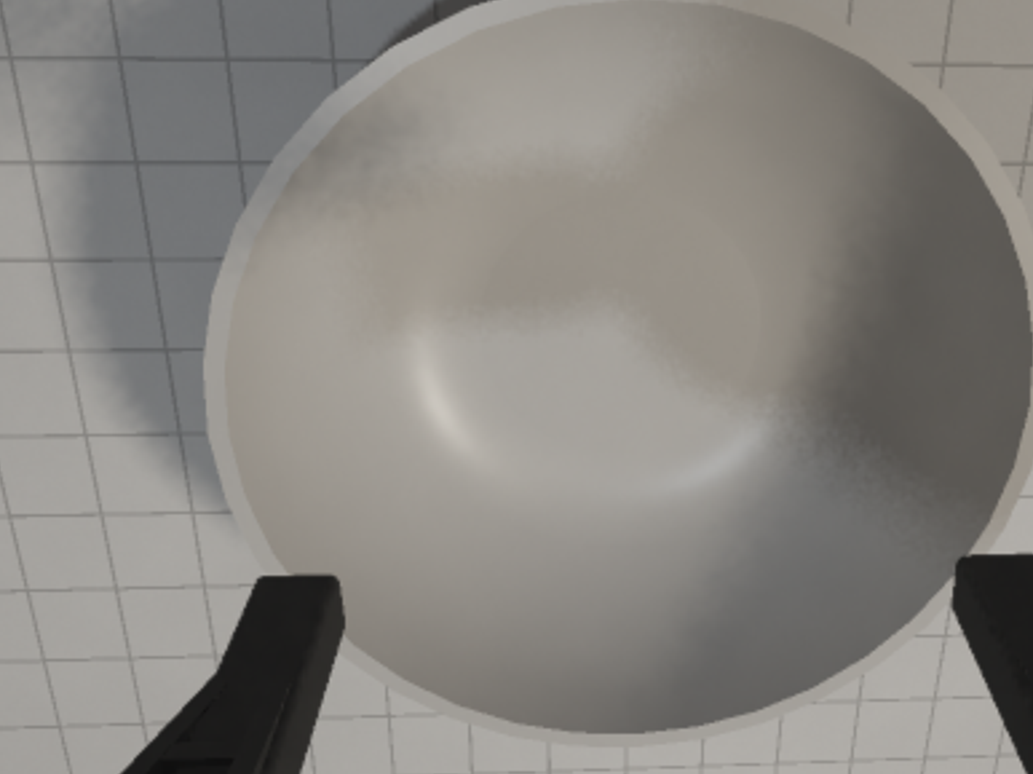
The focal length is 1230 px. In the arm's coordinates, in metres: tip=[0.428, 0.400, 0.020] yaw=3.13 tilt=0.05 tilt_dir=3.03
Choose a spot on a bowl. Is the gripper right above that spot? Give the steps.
Bowl: pixel (630, 360)
Spot straight below the gripper: (598, 264)
Offset right in the picture ~ 0.005 m
Offset up in the picture ~ -0.019 m
Picture right, in the arm's axes = (cos(yaw), sin(yaw)) = (cos(3.13), sin(3.13)) = (-1.000, 0.012)
Picture up, in the arm's axes = (-sin(yaw), cos(yaw)) = (-0.012, -1.000)
Move = offset right * picture right + offset up * picture up = 0.005 * (-1.000, 0.012) + (-0.019) * (-0.012, -1.000) = (-0.005, 0.019) m
Goal = tip + move = (0.428, 0.400) + (-0.005, 0.019) = (0.423, 0.419) m
Distance to move = sqrt((-0.005)**2 + 0.019**2) = 0.01965 m
Lined up (within 0.02 m)? 0.01965 < 0.02, so yes
